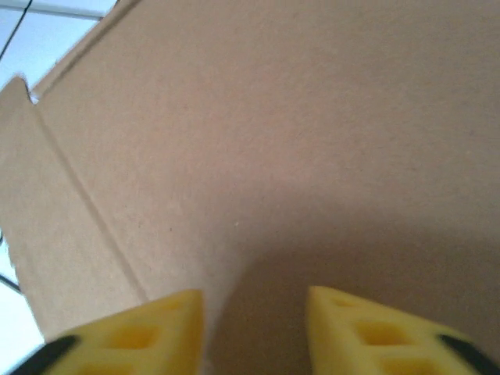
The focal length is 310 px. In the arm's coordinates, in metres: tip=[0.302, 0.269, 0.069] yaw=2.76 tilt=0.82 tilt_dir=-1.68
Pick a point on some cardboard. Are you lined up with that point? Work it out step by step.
Cardboard: at (379, 177)
Where the gripper would land if lowered straight down: (260, 304)
Error right in the image ~ 0.041 m
Error up in the image ~ 0.036 m
Image right, in the arm's axes = (cos(yaw), sin(yaw)) = (cos(2.76), sin(2.76)) = (-0.928, 0.372)
Image up, in the arm's axes = (-sin(yaw), cos(yaw)) = (-0.372, -0.928)
Move = error right * image right + error up * image up = 0.041 * (-0.928, 0.372) + 0.036 * (-0.372, -0.928) = (-0.051, -0.018) m
New position = tip + move = (0.302, 0.269) + (-0.051, -0.018) = (0.251, 0.251) m
Length of the move = sqrt((-0.051)**2 + (-0.018)**2) = 0.054 m
Lined up (within 0.02 m)? 0.054 >= 0.02, so no
